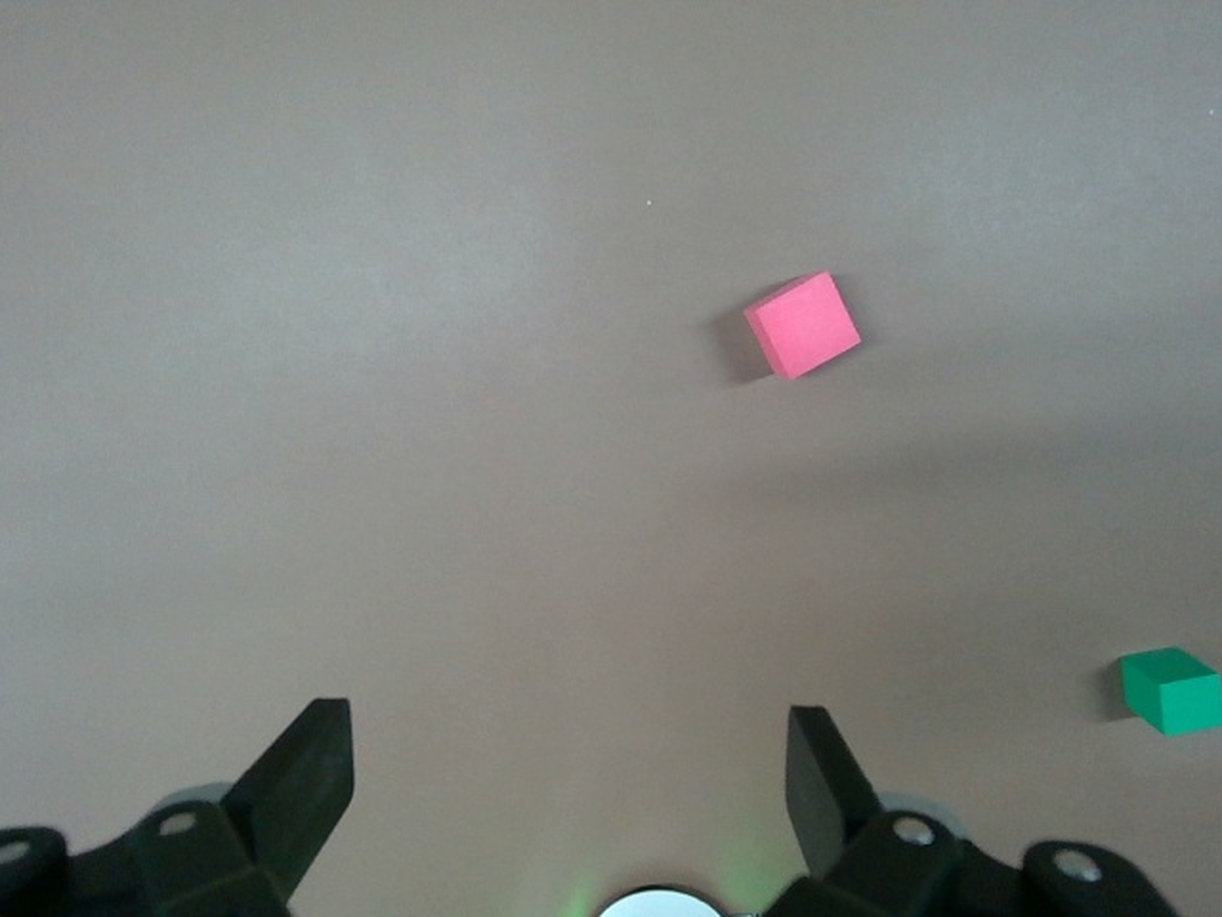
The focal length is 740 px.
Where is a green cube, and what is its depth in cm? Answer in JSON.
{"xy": [1173, 688], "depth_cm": 61.1}
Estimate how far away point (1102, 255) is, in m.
0.59
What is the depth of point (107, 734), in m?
0.70
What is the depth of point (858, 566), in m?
0.65
